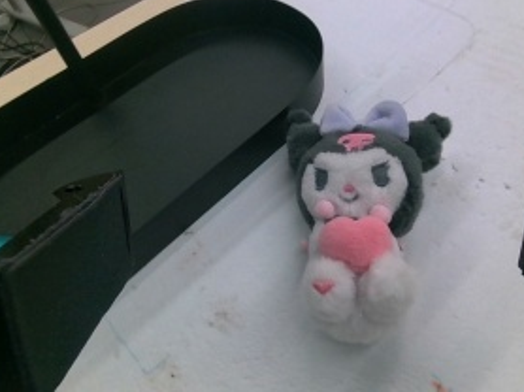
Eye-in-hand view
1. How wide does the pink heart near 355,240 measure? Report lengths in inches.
0.8
